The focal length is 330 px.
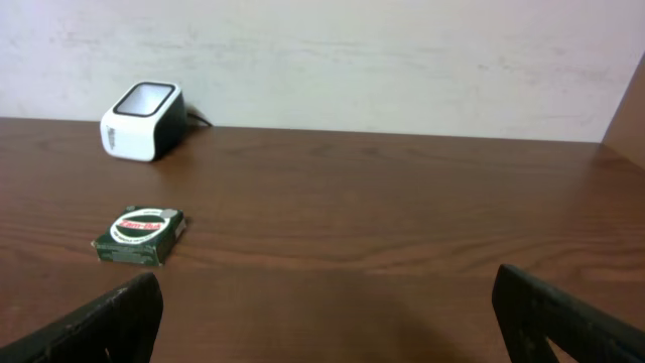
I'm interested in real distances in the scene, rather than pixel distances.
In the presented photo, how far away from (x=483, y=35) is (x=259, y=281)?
0.519 m

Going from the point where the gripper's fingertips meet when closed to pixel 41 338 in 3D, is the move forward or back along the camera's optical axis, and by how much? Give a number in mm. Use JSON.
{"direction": "back", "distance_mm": 31}

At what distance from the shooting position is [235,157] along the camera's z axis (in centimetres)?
51.5

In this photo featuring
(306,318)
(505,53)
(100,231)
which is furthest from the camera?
(505,53)

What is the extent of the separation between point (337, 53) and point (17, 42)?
532 mm

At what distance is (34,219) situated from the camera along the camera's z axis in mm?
368

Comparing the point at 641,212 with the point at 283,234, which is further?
the point at 641,212

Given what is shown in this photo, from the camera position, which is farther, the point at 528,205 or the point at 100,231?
the point at 528,205

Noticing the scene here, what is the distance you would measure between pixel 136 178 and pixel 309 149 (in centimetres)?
26.0

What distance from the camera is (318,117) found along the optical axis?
60.6cm

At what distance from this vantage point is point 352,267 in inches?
12.91

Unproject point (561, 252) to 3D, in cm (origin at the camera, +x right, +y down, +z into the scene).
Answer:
(26.9, 8.0, 35.9)

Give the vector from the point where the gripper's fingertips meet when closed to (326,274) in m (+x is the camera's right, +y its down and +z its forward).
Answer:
(0.007, 0.057, 0.224)

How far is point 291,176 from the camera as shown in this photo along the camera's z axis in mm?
471

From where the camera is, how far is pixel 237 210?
40.0 centimetres

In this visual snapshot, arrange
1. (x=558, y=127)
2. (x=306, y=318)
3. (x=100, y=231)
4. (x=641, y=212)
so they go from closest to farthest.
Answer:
(x=306, y=318) < (x=100, y=231) < (x=641, y=212) < (x=558, y=127)

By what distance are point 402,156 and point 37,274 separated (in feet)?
1.583

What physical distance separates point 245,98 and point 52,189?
12.38 inches

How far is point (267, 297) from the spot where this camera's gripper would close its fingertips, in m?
0.215

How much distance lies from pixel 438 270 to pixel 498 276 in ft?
0.832

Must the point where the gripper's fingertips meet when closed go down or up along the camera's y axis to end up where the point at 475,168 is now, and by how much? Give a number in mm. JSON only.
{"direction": "up", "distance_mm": 53}

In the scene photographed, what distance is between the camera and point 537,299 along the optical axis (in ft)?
0.251

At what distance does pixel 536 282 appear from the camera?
7.9 centimetres

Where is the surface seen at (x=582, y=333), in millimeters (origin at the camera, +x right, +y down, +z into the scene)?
(52, 30, 64)

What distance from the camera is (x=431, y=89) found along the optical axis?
1.902ft

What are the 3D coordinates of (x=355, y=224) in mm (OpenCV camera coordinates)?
(42, 52, 387)
